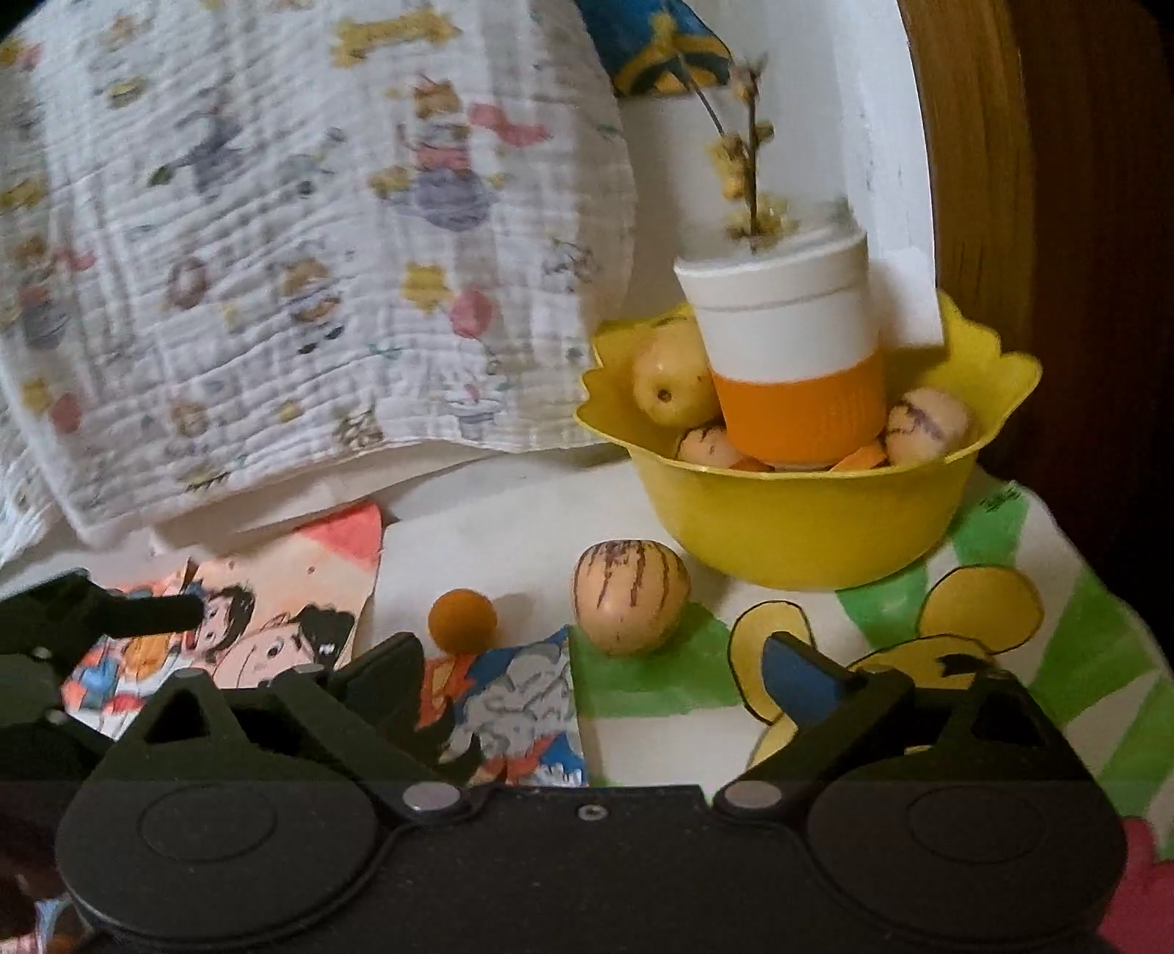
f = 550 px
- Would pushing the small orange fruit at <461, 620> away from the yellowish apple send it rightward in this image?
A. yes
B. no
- B
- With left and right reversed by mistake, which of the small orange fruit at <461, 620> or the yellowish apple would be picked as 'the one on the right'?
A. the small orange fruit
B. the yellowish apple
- A
